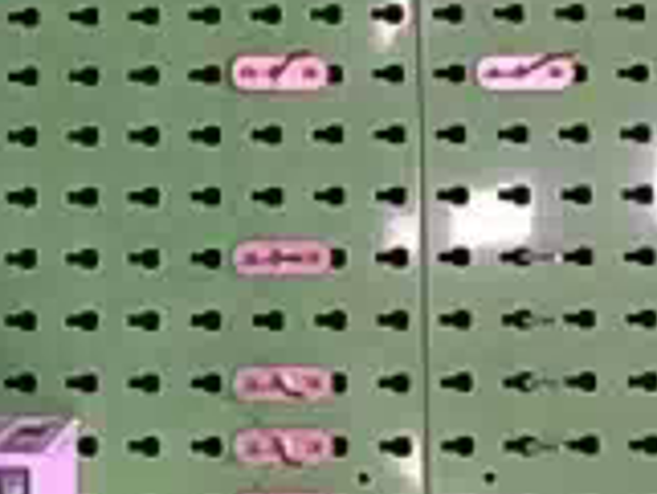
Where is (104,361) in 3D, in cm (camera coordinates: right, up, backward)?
(-17.9, -9.1, -68.5)

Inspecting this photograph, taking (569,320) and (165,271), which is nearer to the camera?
(165,271)

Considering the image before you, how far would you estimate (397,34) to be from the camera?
2.387ft

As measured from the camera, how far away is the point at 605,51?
752 mm

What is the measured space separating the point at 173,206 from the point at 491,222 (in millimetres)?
255

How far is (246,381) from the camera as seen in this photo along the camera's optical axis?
0.702 meters

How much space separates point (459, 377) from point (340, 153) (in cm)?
21.1

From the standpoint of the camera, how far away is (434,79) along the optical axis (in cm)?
73.0

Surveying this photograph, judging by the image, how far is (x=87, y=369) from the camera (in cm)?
68.1

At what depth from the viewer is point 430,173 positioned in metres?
0.728

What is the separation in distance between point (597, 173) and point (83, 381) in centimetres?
44.8

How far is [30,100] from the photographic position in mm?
681

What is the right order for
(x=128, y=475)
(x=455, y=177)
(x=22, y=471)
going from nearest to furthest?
(x=22, y=471)
(x=128, y=475)
(x=455, y=177)

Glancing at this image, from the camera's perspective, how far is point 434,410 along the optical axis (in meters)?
0.724

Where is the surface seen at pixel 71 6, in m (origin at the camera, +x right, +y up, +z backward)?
(-0.209, 0.196, -0.688)

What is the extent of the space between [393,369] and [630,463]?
0.655ft

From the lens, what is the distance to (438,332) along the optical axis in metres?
0.725

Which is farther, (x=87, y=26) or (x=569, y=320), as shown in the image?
(x=569, y=320)

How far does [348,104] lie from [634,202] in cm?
25.3

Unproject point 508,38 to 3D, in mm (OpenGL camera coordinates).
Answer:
(142, 170, -741)

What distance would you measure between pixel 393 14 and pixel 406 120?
0.329 feet

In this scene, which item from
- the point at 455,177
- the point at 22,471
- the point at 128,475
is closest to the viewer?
the point at 22,471

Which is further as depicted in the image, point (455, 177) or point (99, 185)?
point (455, 177)
